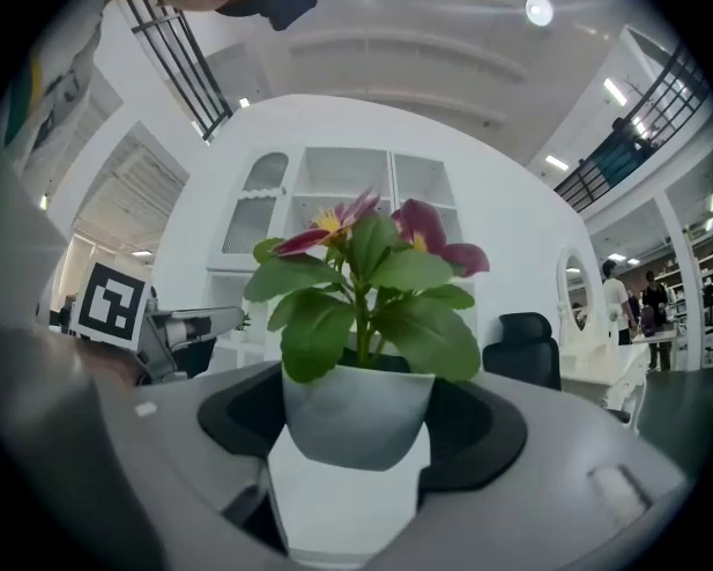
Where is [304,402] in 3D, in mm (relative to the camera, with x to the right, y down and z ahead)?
(-22, 51, 66)

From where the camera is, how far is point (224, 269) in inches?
20.51

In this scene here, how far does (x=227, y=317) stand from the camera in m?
0.181

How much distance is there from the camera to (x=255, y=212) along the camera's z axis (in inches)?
22.67

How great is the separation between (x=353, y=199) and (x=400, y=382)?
677mm

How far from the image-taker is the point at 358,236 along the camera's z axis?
7.7 cm

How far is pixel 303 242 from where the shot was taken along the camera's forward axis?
7.4 centimetres

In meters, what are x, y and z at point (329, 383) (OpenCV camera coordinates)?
(-0.010, 0.039, 0.064)

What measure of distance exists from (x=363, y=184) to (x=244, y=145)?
1.294 metres

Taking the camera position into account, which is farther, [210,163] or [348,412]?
[210,163]

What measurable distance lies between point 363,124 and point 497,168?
1193mm

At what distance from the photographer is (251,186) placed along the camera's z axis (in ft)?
1.978

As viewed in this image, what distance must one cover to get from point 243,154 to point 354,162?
44.54 inches

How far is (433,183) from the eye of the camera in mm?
812

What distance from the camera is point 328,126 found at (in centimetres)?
114.4

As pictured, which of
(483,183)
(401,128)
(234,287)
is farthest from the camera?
(401,128)

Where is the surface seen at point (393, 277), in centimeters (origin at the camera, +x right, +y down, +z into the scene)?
(1.4, -0.3, 6.6)

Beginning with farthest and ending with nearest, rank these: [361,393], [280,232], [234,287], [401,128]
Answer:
1. [401,128]
2. [234,287]
3. [280,232]
4. [361,393]

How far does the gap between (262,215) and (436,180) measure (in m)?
0.854

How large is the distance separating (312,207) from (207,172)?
1.360 metres

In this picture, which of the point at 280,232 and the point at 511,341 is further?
the point at 511,341

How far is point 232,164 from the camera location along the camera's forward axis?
1.071 m

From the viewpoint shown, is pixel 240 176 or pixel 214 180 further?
pixel 214 180
